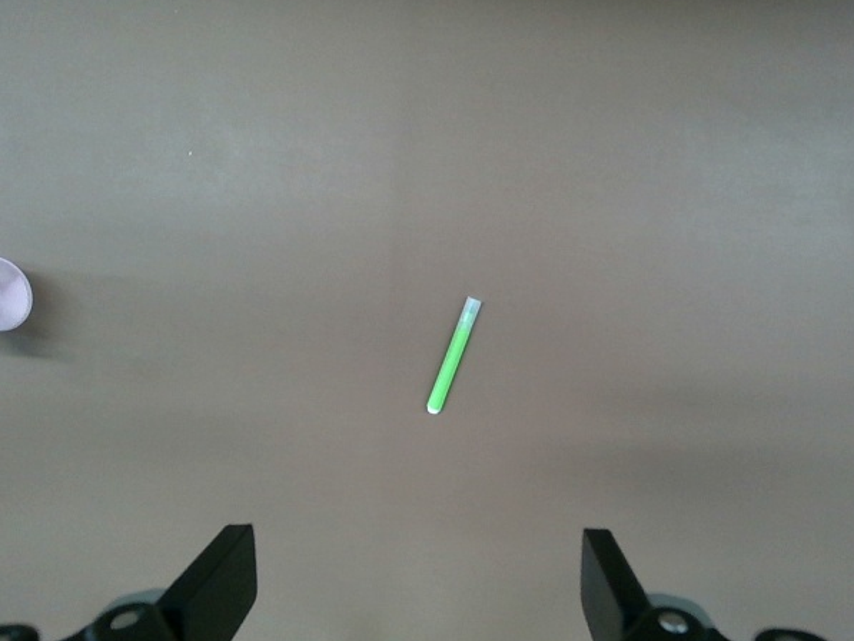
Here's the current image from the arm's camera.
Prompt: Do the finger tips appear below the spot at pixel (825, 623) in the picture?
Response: no

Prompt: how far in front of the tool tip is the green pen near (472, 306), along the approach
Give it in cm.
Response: 42.9

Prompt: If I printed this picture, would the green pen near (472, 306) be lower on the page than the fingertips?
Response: no

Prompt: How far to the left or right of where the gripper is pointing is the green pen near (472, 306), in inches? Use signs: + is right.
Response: 1.1

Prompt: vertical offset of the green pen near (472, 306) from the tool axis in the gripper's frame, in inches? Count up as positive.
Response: 1.7

